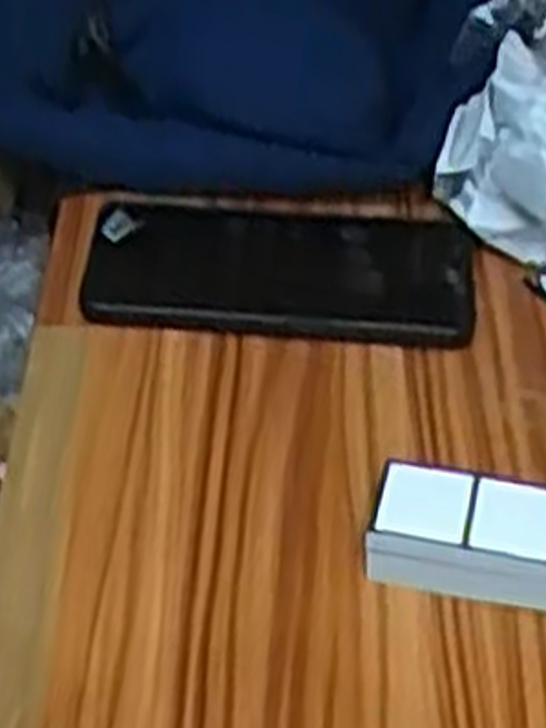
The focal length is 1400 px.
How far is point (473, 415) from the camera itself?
0.592 m

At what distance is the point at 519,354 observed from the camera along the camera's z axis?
2.019ft

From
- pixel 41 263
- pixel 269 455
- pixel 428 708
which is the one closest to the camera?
pixel 428 708

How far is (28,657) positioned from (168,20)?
37.0 centimetres

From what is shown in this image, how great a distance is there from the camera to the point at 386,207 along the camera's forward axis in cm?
66.8

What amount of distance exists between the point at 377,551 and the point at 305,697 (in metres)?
0.059

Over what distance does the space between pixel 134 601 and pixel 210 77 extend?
0.944ft

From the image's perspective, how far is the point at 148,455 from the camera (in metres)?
0.556

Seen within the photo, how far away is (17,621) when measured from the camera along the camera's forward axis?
1.646ft

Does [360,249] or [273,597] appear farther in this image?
[360,249]

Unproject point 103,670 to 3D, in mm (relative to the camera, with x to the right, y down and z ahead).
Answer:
(-60, 109, 487)

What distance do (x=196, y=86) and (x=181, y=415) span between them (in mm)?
194

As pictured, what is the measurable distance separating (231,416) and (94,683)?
0.134 meters

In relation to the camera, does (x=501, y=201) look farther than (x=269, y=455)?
Yes

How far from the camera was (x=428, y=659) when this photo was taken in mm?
493

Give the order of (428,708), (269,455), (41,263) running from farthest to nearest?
(41,263) → (269,455) → (428,708)

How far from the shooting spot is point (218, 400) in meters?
0.583

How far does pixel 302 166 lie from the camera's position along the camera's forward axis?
0.677 meters

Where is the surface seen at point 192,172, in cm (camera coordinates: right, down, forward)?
(-3.9, -9.1, 67.6)

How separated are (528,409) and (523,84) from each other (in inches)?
5.71

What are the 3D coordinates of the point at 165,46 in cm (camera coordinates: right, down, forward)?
(-5.5, -16.1, 72.0)

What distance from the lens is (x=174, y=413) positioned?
57.4 cm

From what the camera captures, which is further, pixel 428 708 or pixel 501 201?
pixel 501 201
